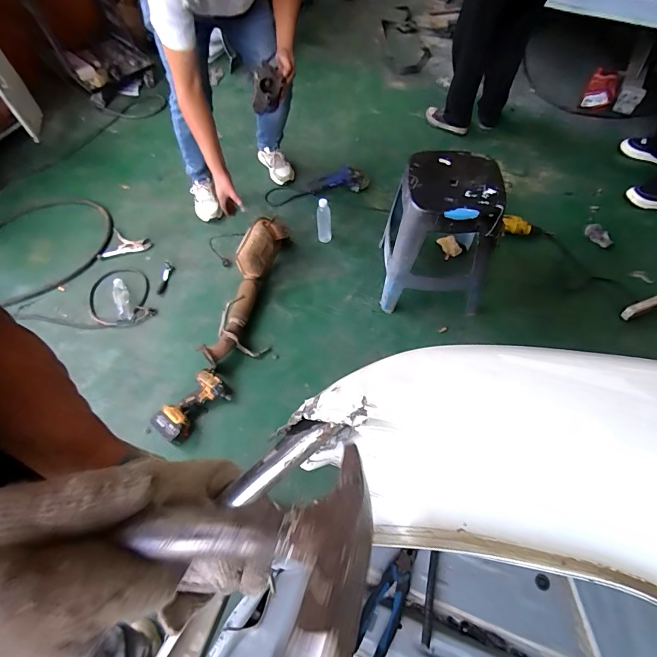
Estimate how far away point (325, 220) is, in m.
1.61
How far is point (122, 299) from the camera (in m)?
1.53
